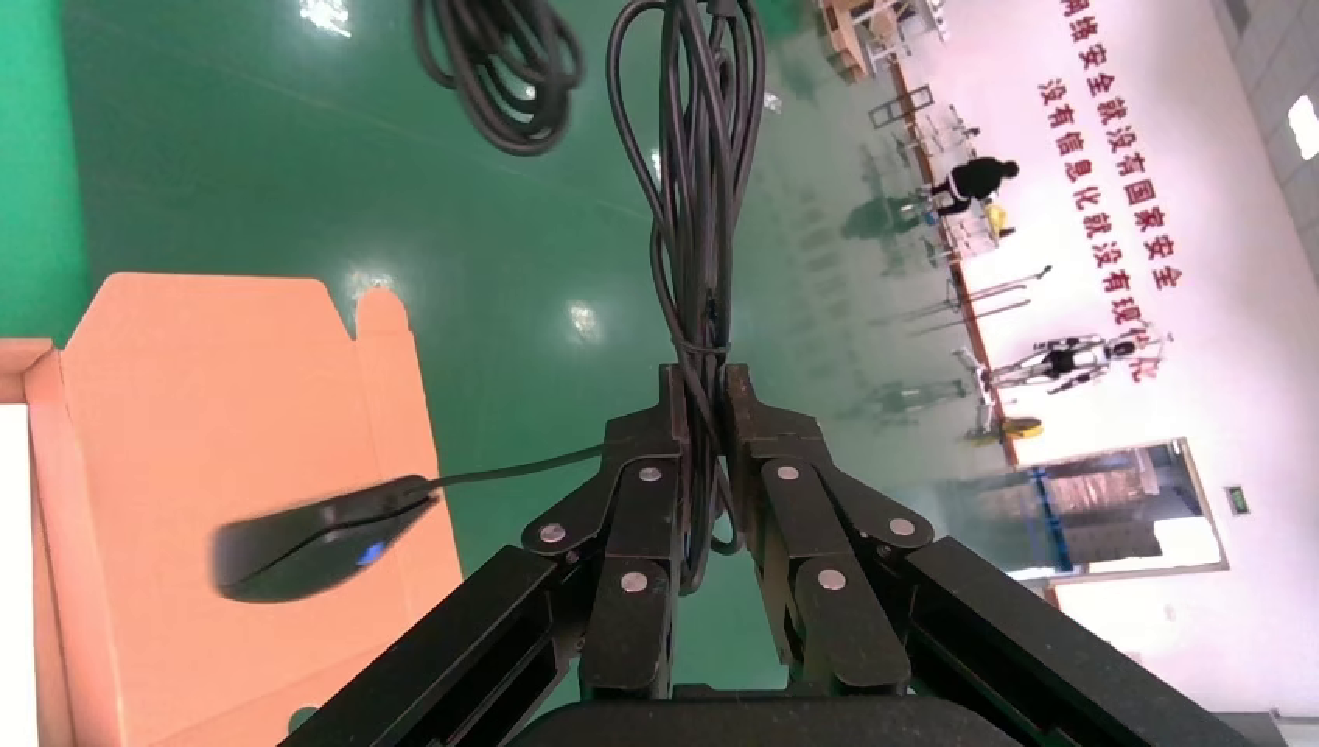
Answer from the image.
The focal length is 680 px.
(1) Hey, how wide's the mouse at [286, 553]? Round it.
Solution: 6 centimetres
(2) The mouse at [286, 553], length end to end? Round it.
Solution: 14 centimetres
(3) From the camera, how far is the mouse at [286, 553]? Round it.
Solution: 44 centimetres
